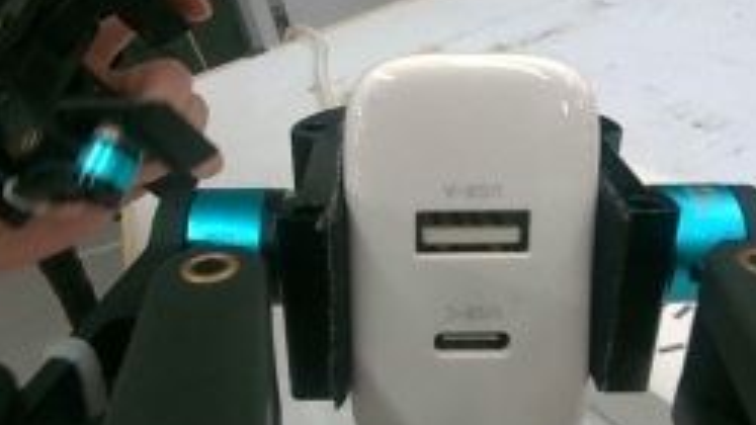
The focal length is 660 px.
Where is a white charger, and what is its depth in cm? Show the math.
Location: (472, 129)
Edge pixels: (350, 261), (590, 261)
Span in the image = 590 - 350 = 240 px
Physical span ~ 3.3 cm
Depth = focal length * physical span / span in the image = 660 * 3.3 / 240 = 9.1 cm
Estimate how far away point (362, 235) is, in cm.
9.2
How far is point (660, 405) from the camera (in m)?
0.181
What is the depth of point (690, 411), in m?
0.078
